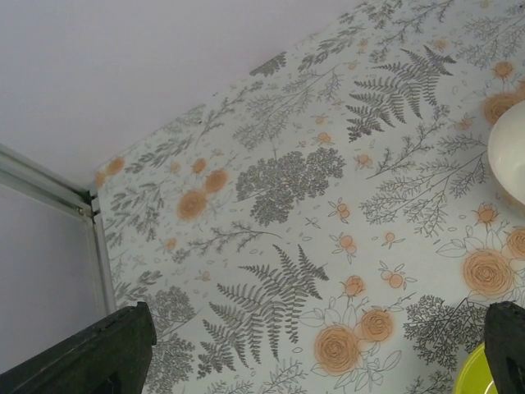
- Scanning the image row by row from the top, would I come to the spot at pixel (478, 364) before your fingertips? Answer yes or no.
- no
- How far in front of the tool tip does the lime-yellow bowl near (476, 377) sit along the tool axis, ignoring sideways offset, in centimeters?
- 9.7 centimeters
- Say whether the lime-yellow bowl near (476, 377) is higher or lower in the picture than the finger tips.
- lower
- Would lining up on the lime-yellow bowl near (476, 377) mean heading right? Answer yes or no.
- yes
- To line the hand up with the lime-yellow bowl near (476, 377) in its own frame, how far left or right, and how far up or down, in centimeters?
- 11.2 centimeters right, 14.5 centimeters down
